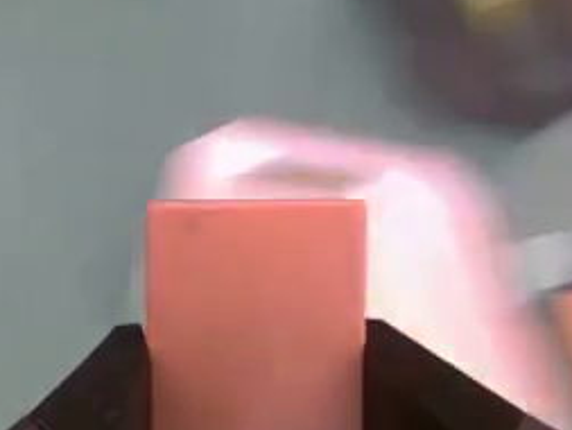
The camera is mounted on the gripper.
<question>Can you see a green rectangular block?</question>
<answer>No</answer>
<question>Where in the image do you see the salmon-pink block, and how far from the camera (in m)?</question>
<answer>(x=254, y=351), 0.10 m</answer>
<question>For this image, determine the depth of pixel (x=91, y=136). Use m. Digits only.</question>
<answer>0.37</answer>
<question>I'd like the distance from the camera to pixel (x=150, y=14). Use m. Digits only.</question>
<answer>0.44</answer>
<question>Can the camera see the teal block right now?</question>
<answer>No</answer>
